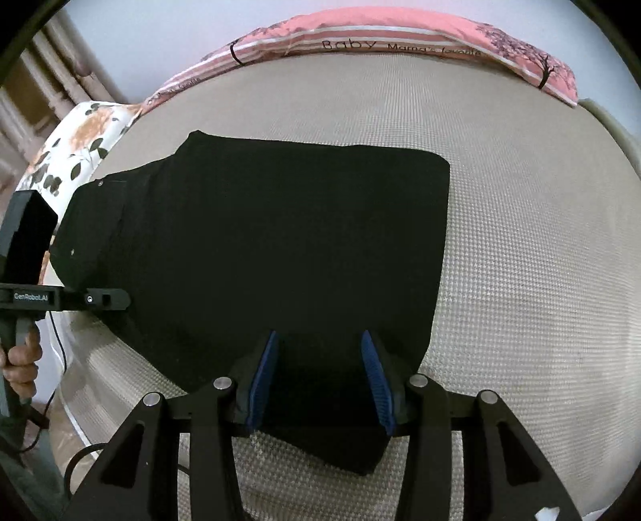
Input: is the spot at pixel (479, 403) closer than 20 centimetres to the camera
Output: yes
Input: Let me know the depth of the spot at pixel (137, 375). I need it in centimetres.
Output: 15.0
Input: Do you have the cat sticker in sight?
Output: no
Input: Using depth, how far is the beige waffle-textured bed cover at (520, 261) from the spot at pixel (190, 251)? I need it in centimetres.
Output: 23.9
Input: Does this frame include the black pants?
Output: yes
